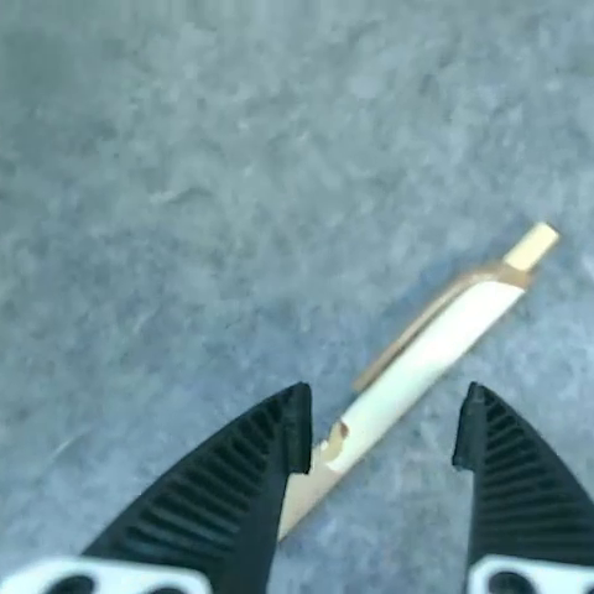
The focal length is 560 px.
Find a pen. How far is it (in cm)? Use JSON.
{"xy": [438, 347], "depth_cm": 13.3}
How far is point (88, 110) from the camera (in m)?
0.147
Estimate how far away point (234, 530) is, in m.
0.086
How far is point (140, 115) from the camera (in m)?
0.144
